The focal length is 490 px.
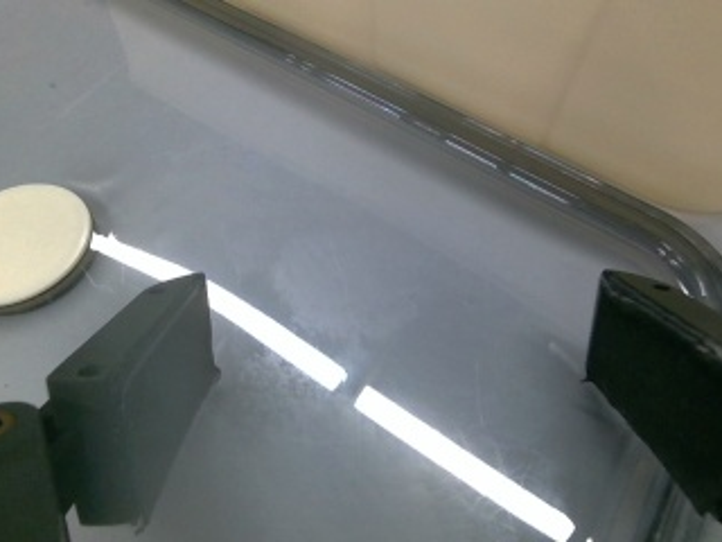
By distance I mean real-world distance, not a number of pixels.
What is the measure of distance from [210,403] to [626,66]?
115 mm

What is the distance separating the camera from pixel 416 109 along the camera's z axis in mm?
146

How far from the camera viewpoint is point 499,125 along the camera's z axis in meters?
0.14

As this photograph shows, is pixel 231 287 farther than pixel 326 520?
Yes

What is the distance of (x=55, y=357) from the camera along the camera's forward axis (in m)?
0.11

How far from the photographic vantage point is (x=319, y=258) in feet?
0.40

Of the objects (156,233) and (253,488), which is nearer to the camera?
(253,488)

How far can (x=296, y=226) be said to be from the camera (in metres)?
0.12

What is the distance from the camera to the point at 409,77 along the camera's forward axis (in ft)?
0.48

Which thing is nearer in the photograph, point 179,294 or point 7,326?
point 179,294

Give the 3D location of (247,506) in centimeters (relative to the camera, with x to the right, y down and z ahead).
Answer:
(-2.2, 4.5, 9.2)

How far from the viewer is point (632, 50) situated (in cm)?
10.4

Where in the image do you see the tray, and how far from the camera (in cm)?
(353, 283), 11.7 cm

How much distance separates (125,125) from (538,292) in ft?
0.41

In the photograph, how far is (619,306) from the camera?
0.273 ft

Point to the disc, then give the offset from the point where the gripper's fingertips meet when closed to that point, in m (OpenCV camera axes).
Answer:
(14, 249), offset (-0.090, -0.014, 0.002)

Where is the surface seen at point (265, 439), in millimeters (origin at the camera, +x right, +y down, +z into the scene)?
(-19, 34, 98)

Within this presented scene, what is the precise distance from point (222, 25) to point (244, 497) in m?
0.15

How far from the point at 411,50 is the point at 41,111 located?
0.11 metres
